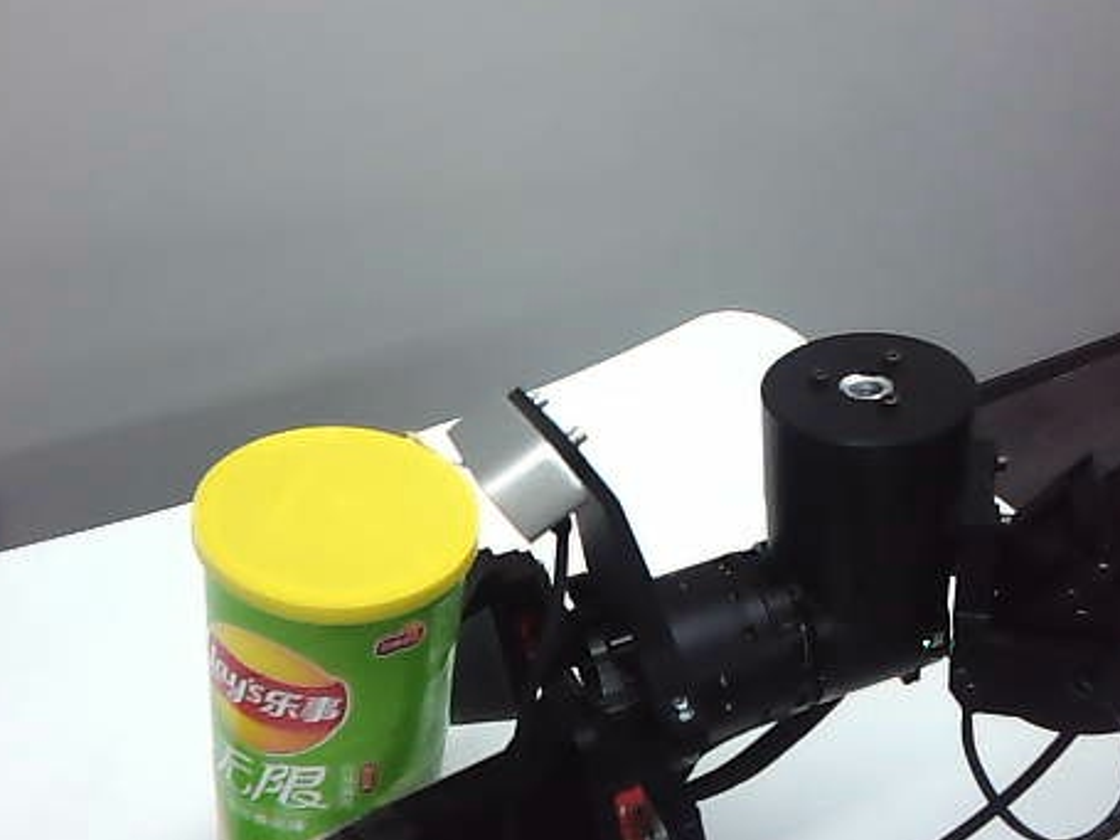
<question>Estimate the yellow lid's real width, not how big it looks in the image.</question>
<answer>It measures about 69 millimeters.</answer>
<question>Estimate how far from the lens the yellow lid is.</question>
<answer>Maybe 278 millimeters.</answer>
